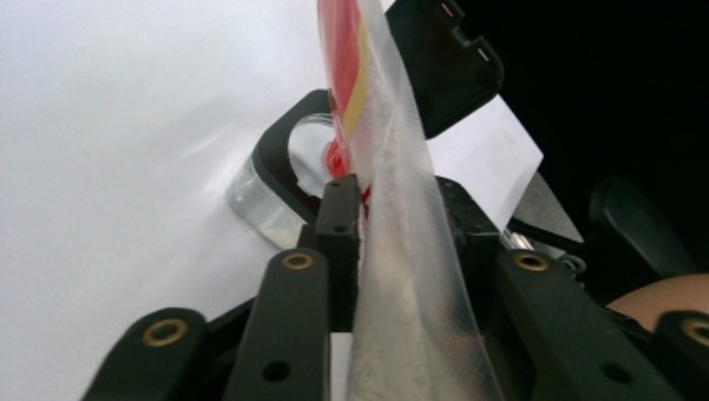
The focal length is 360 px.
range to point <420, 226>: 8.1 cm
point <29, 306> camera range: 18.7 cm
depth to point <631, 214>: 36.0 cm
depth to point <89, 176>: 21.7 cm
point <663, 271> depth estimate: 34.9 cm
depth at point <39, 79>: 21.8 cm
